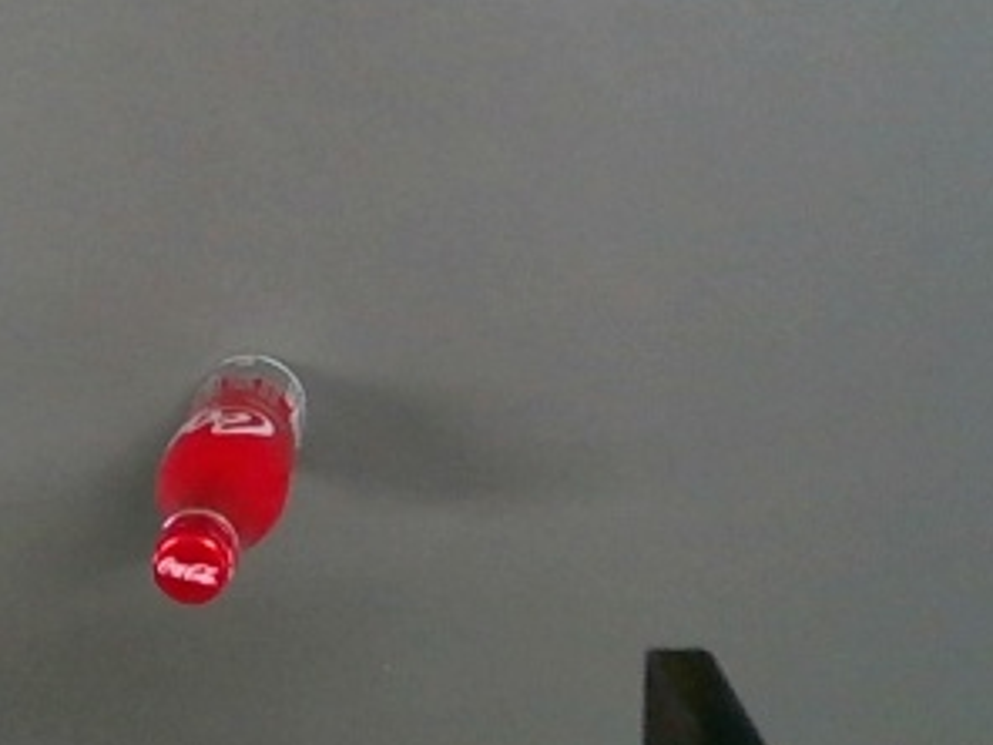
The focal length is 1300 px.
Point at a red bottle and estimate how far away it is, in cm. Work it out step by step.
Location: (229, 458)
Endpoints: (166, 451), (283, 509)
Apparent size = sqrt((283 - 166)^2 + (509 - 451)^2) = 131 px
Real size: about 5.3 cm
Depth = focal length * real size / apparent size = 1300 * 5.3 / 131 = 52.6 cm
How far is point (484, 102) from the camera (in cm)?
60.5
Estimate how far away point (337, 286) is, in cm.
62.2
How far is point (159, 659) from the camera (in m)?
0.657
